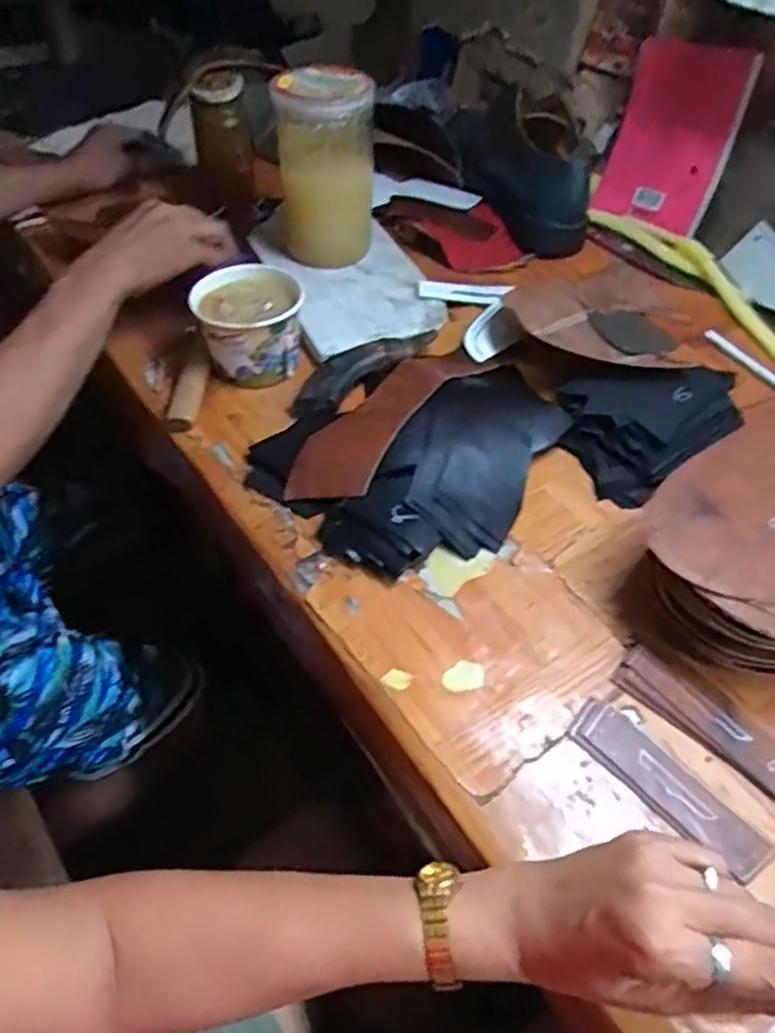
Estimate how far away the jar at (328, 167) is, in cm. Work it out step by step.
Endpoints: (322, 65), (322, 268)
Physical span ~ 20.9 cm
Span in pixels = 268 - 65 = 203 px
Focal length ~ 710 px
Depth = focal length * physical span / span in pixels = 710 * 20.9 / 203 = 73.1 cm
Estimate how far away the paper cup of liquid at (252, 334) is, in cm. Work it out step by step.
Endpoints: (246, 264), (246, 388)
Physical span ~ 11.3 cm
Span in pixels = 388 - 264 = 124 px
Depth = focal length * physical span / span in pixels = 710 * 11.3 / 124 = 64.7 cm
